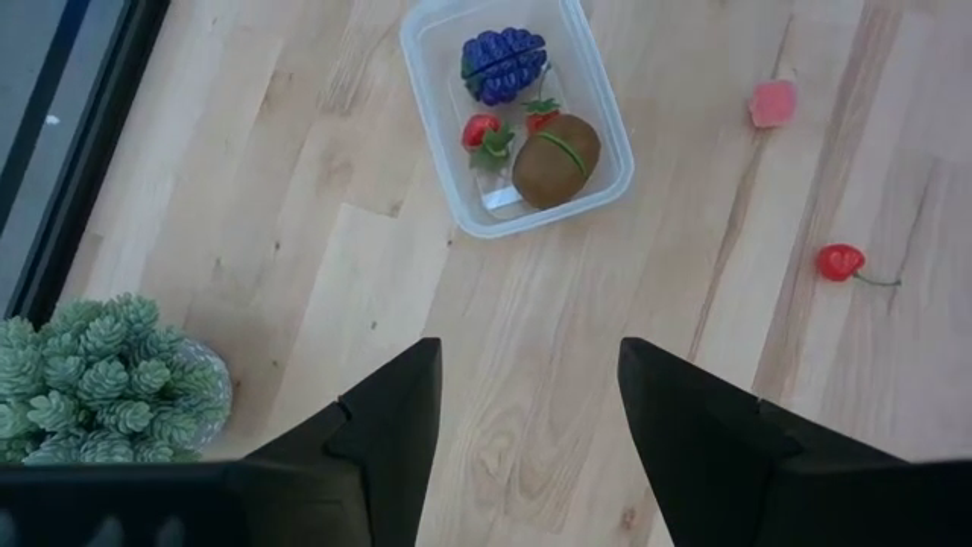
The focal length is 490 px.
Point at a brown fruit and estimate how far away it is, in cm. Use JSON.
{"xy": [558, 157], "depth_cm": 32.0}
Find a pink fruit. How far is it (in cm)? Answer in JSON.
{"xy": [775, 96], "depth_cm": 33.6}
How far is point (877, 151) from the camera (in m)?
0.346
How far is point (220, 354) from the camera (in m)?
0.384
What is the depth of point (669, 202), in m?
0.359
